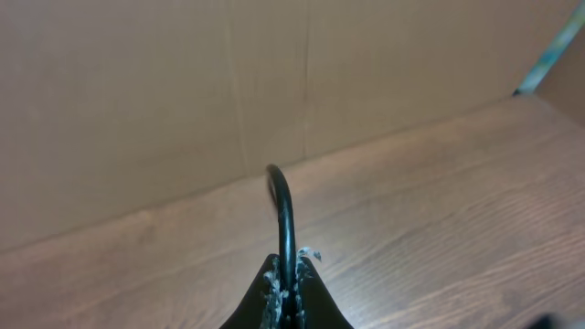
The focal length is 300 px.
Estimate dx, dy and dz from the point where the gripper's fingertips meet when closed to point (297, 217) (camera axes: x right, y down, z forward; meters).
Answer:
(0.009, 0.079, 0.536)

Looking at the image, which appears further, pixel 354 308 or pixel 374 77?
pixel 374 77

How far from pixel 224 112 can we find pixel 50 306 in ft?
1.520

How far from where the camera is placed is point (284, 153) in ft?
2.279

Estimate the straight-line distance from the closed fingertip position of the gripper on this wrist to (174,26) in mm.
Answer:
432

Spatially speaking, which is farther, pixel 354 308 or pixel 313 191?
pixel 313 191

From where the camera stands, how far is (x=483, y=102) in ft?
2.792

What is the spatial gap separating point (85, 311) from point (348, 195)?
21.47 inches

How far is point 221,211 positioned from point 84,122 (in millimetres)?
301

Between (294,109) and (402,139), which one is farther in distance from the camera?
(402,139)

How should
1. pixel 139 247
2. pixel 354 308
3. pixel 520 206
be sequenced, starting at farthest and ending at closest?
pixel 520 206 > pixel 139 247 > pixel 354 308

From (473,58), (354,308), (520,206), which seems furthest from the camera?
(473,58)

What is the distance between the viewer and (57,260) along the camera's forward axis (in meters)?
0.577

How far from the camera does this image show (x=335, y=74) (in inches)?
23.01

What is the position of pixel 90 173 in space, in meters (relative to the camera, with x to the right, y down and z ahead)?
(-0.372, 0.015, 0.538)

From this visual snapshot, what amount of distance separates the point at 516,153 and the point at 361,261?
0.508 meters

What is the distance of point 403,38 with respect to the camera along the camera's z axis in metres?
0.582

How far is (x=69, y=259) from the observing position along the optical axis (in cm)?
58.0

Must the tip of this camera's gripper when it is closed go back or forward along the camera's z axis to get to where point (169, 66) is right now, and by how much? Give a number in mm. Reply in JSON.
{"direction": "forward", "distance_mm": 361}

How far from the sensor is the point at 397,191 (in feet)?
2.194

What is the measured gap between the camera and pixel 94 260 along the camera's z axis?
0.576 m

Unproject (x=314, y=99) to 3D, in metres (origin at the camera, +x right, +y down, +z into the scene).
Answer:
(0.044, -0.135, 0.612)

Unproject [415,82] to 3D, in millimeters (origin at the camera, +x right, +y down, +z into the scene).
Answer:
(283, -191, 687)

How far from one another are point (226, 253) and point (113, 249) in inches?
8.99

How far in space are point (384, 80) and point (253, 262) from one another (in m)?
0.467

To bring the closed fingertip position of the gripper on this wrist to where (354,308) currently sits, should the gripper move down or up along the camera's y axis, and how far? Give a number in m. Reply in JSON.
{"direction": "down", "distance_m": 0.215}

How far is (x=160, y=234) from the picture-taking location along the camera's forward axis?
0.611m
